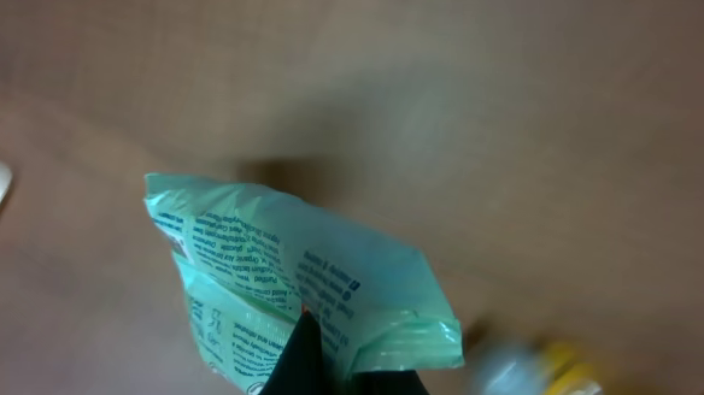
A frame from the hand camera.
Less than 0.1 m between the lens and the surface at (x=412, y=69)? Write 1 for yes and 0 for no.
0
Find the distance between the surface at (x=365, y=336) and the surface at (x=15, y=171). [m] Digits only.
0.211
From the viewpoint of this shot, is the surface at (x=418, y=72) under 0.09 m away? Write 1 for yes and 0 for no.
0
How far into the scene is the surface at (x=15, y=171), counting from the camera? [m] Digits only.
0.196
